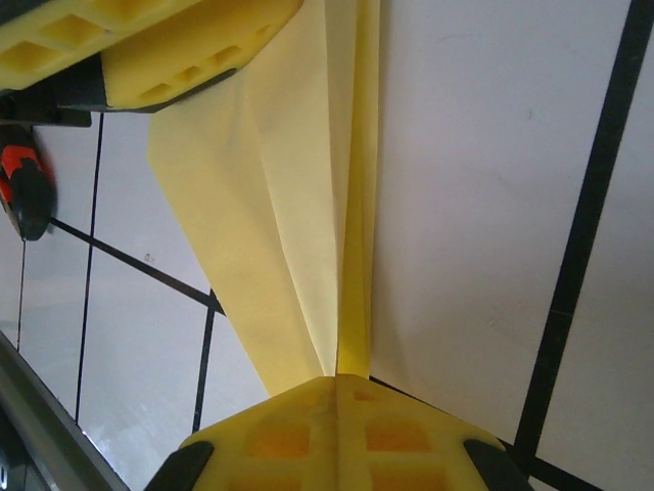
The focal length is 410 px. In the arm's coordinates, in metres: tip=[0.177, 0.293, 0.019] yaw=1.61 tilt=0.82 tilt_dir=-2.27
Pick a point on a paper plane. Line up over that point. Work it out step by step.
Paper plane: pixel (286, 205)
Spot straight below the gripper: (360, 388)
Error right in the picture: about -0.020 m
Error up in the picture: about 0.048 m
Picture right, in the arm's axes = (cos(yaw), sin(yaw)) = (cos(1.61), sin(1.61)) = (-0.039, 0.999)
Picture up, in the arm's axes = (-sin(yaw), cos(yaw)) = (-0.999, -0.039)
Move = error right * picture right + error up * picture up = -0.020 * (-0.039, 0.999) + 0.048 * (-0.999, -0.039) = (-0.047, -0.022) m
Goal = tip + move = (0.177, 0.293) + (-0.047, -0.022) = (0.130, 0.271) m
Distance to move = sqrt((-0.047)^2 + (-0.022)^2) = 0.052 m
Lined up before the move (within 0.02 m)? 0.052 >= 0.02, so no
